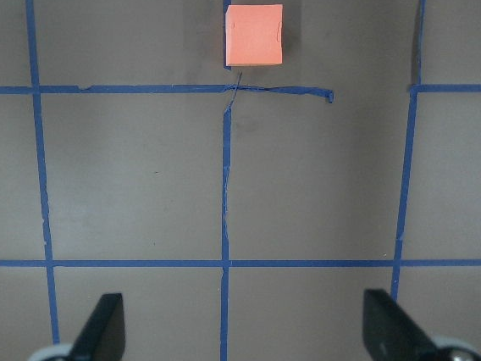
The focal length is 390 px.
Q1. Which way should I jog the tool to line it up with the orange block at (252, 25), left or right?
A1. Right.

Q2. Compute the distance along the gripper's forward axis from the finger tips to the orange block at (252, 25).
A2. Approx. 28.9cm.

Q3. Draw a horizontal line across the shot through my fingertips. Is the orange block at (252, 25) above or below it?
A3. Above.

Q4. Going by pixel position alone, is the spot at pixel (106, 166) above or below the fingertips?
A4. Above.

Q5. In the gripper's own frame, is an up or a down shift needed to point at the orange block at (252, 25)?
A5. Up.

